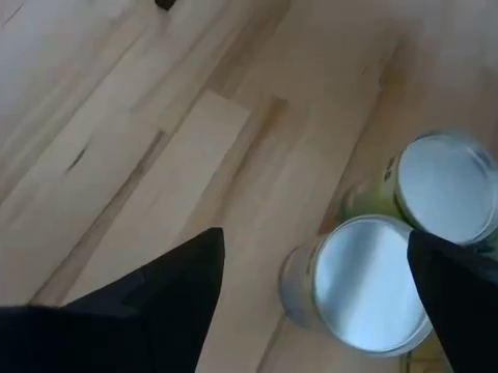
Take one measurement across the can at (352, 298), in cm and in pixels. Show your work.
Real span ≈ 5.9 cm
Edges: (338, 227), (364, 352)
Apparent span = √((364 - 338)² + (352 - 227)²) = 128 px
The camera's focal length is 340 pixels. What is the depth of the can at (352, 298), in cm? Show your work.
Distance = focal length × real span / apparent span = 340 × 5.9 / 128 = 15.7 cm
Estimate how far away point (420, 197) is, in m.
0.184
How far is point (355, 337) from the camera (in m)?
0.155
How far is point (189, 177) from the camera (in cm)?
25.8
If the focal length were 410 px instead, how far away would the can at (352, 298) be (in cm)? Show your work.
Distance = focal length × real span / apparent span = 410 × 5.9 / 128 = 18.9 cm
